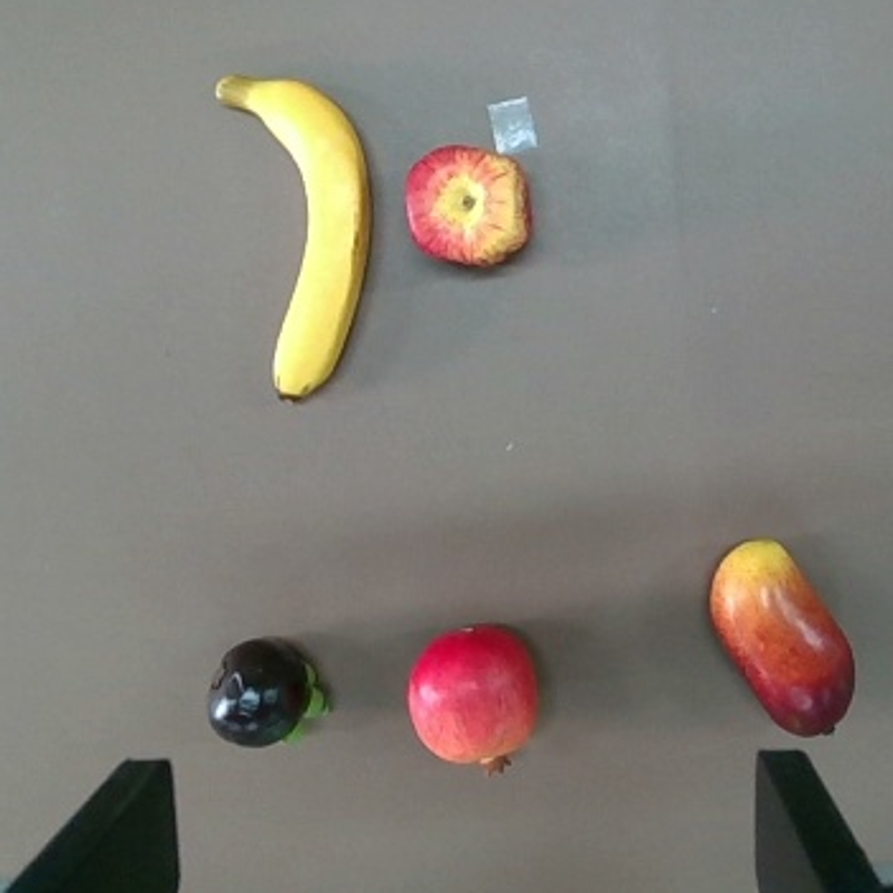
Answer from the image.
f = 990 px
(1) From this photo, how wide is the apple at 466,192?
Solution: ~6.5 cm
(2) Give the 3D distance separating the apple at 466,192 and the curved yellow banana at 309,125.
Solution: ~10.2 cm
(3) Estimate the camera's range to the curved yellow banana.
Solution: ~55.3 cm
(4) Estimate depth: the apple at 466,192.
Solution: ~53.0 cm
